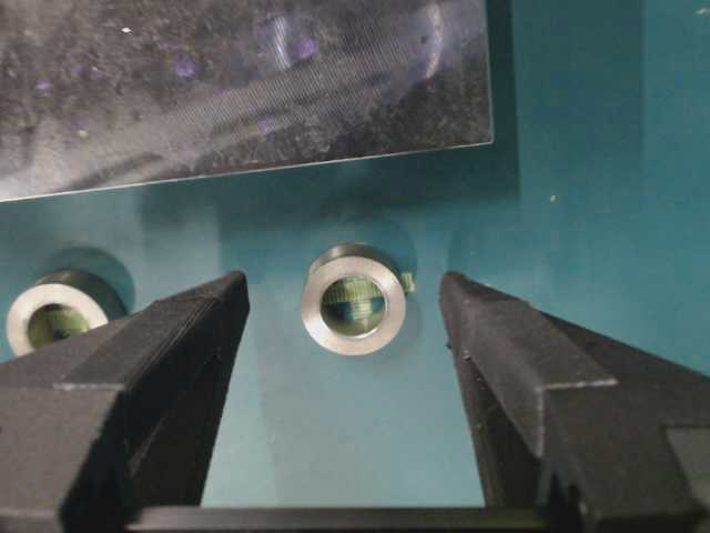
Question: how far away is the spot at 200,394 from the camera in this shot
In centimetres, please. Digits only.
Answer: 13.0

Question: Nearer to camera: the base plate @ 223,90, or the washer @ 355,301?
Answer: base plate

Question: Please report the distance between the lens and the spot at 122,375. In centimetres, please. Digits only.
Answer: 9.5

